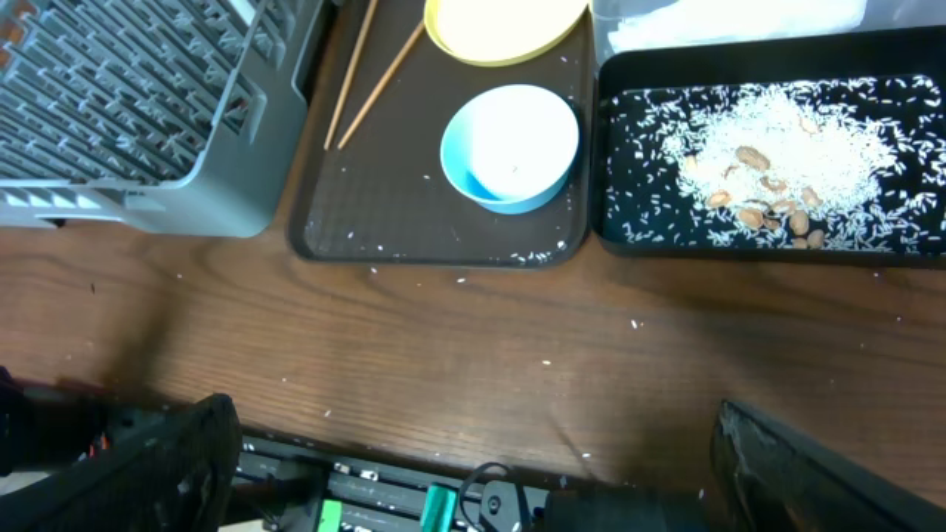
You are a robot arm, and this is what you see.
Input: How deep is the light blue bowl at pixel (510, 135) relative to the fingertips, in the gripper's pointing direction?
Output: roughly 38.8 centimeters
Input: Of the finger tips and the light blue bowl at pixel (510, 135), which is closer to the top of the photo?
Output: the light blue bowl at pixel (510, 135)
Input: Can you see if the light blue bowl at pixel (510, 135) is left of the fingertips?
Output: no
